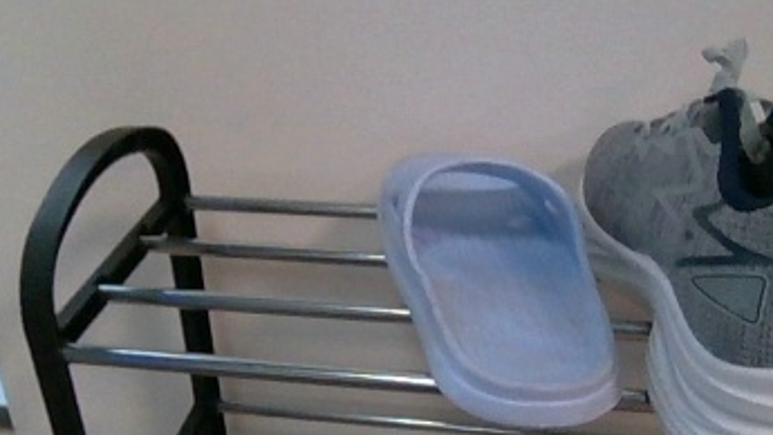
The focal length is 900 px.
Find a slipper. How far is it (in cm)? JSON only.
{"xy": [487, 263], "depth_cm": 44.8}
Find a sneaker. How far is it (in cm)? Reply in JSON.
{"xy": [731, 207], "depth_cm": 31.7}
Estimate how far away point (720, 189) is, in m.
0.327
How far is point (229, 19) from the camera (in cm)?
51.7
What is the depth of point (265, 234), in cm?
58.3
